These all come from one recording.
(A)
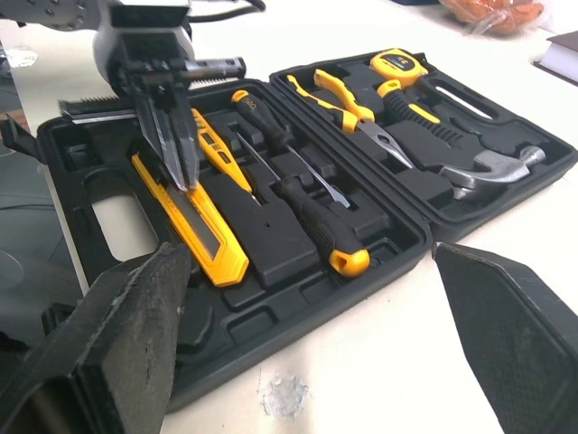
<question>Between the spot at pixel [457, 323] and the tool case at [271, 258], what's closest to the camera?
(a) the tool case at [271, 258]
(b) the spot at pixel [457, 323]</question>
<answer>(b) the spot at pixel [457, 323]</answer>
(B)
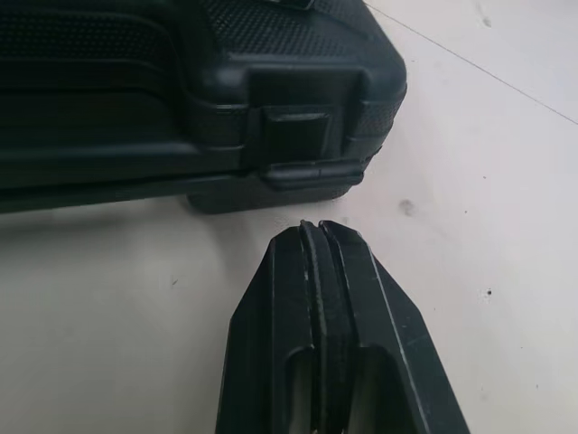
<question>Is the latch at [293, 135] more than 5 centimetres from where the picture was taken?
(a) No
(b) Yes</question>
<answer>(b) Yes</answer>
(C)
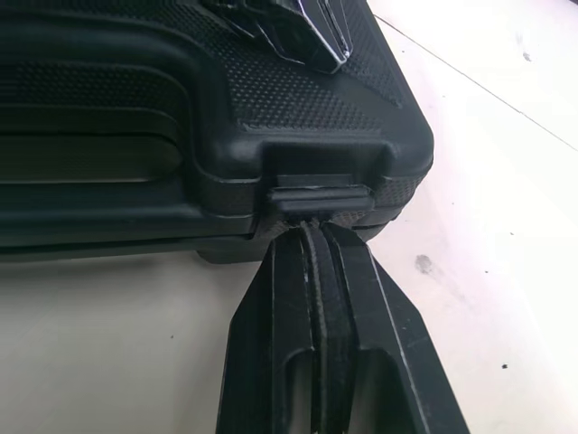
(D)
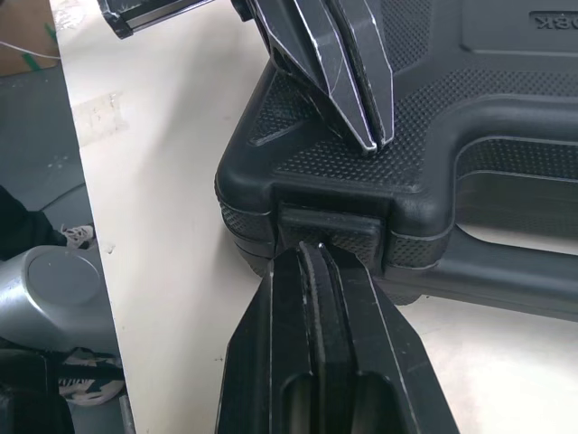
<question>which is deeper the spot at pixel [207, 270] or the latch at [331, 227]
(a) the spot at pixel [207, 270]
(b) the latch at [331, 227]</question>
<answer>(a) the spot at pixel [207, 270]</answer>
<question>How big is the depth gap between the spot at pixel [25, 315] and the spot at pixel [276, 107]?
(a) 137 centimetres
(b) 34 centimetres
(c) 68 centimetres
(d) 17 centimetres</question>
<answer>(d) 17 centimetres</answer>
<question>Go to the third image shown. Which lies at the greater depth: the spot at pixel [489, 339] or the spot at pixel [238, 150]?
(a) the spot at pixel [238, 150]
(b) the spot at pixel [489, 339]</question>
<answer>(b) the spot at pixel [489, 339]</answer>
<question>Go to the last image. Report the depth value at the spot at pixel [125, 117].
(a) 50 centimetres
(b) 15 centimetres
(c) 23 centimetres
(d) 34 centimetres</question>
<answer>(c) 23 centimetres</answer>
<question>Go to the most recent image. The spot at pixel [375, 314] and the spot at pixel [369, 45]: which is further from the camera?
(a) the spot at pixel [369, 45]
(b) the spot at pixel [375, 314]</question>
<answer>(a) the spot at pixel [369, 45]</answer>
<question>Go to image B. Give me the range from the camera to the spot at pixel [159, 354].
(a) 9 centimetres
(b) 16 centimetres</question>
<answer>(a) 9 centimetres</answer>
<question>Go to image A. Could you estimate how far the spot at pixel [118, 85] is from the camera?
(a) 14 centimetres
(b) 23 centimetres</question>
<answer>(b) 23 centimetres</answer>
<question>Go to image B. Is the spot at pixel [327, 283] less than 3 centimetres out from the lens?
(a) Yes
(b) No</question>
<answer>(b) No</answer>
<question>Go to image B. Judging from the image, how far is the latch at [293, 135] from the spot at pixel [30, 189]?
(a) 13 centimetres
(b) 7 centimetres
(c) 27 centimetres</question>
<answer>(b) 7 centimetres</answer>
